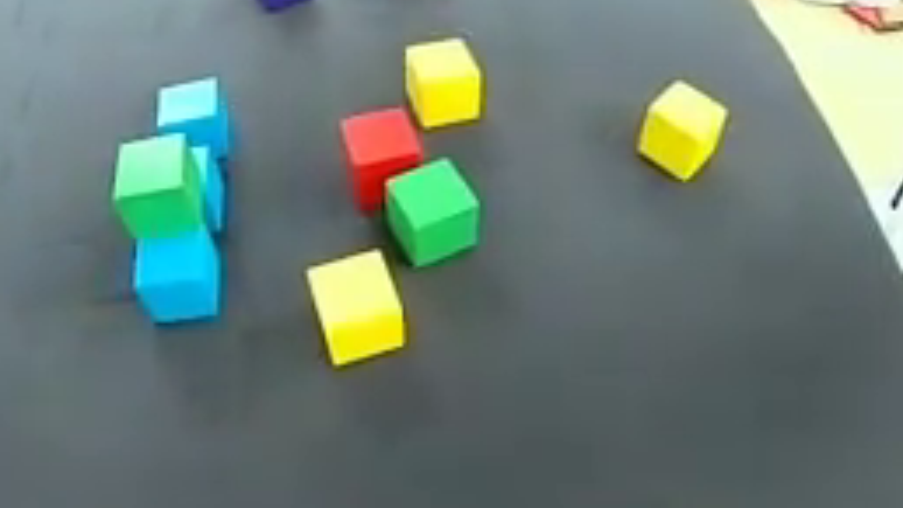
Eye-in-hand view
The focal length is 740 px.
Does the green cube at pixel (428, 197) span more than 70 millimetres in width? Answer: no
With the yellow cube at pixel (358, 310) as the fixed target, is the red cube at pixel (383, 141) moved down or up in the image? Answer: down
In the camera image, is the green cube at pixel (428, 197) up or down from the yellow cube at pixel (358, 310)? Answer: up
